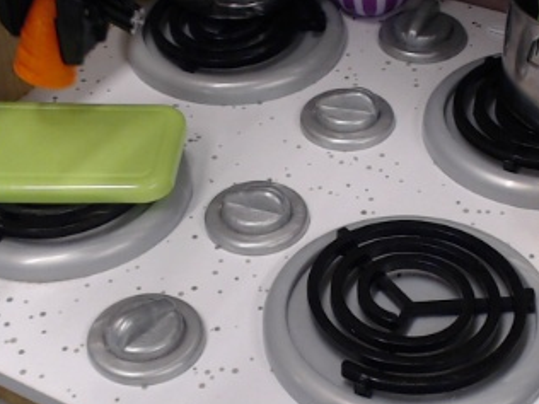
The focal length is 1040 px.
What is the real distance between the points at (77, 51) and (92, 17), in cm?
2.2
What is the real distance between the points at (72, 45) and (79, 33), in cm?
1.3
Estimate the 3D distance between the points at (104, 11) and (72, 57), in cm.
3.7
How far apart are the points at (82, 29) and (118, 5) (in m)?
0.02
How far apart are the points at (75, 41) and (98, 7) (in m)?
0.02
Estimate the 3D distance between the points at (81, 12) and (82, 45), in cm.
2.3
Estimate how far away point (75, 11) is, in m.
0.48
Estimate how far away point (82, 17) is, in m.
0.48
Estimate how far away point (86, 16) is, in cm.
47.9
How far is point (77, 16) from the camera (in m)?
0.48
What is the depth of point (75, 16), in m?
0.48
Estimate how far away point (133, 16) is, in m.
0.48
